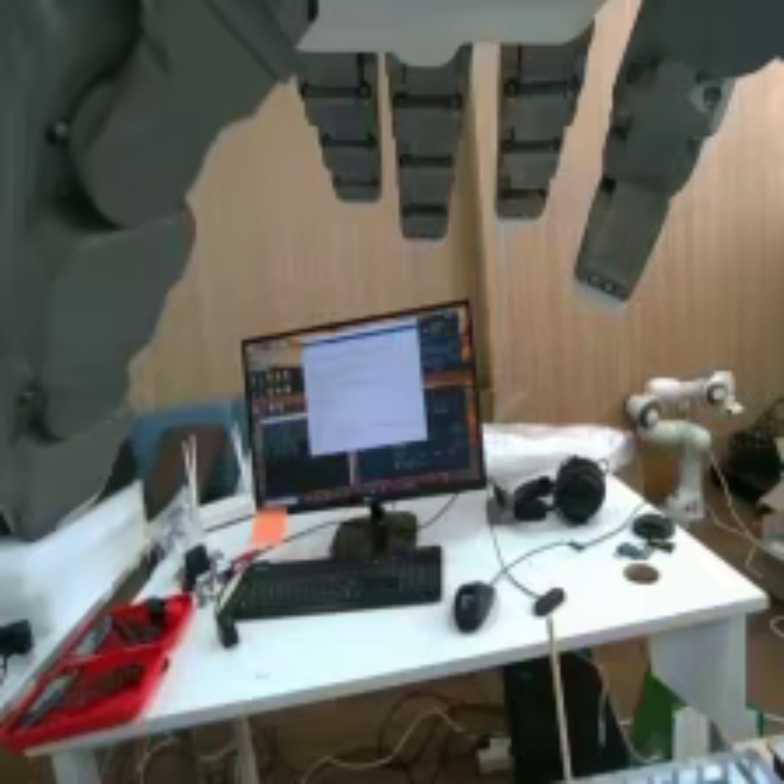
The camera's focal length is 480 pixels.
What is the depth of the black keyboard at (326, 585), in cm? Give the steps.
Physical span: about 39.7 cm
Endpoints: (230, 595), (439, 574)
Span in the image = sqrt((439 - 230)^2 + (595 - 574)^2) = 210 px
Distance = focal length * physical span / span in the image = 480 * 39.7 / 210 = 90.7 cm
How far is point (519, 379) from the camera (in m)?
2.561
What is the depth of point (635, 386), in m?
2.627
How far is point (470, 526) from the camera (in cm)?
101.7
